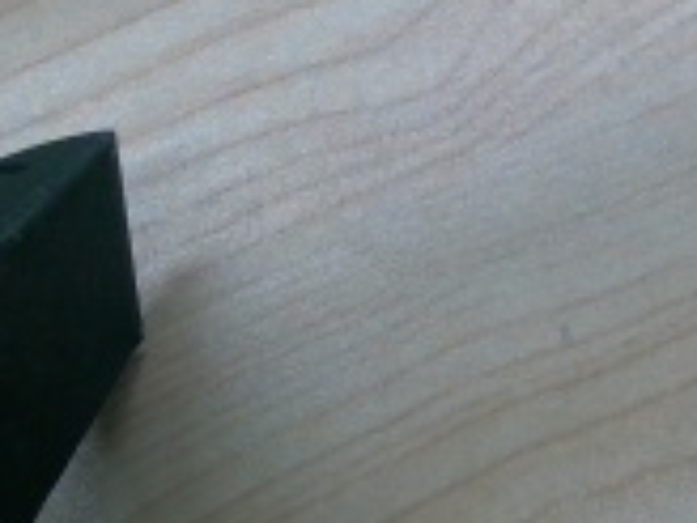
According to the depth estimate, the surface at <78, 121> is 5.2 inches from the camera.
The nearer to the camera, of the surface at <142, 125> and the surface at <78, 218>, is the surface at <78, 218>.
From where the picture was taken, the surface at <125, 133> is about 5.2 inches away.
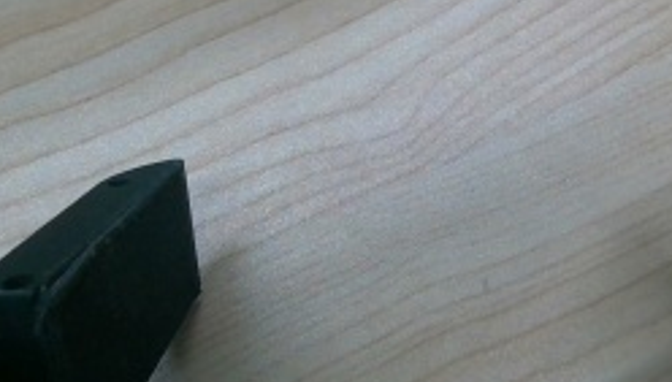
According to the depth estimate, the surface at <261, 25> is 5.7 inches from the camera.
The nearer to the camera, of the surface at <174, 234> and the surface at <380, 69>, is the surface at <174, 234>.
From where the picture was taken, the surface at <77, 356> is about 2.7 inches away.
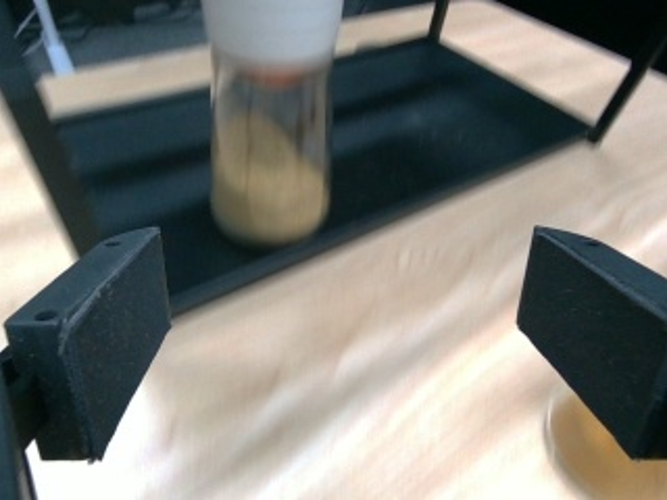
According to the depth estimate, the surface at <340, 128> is 14.1 inches from the camera.
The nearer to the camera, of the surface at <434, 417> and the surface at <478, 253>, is the surface at <434, 417>.
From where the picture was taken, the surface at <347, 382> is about 8.2 inches away.
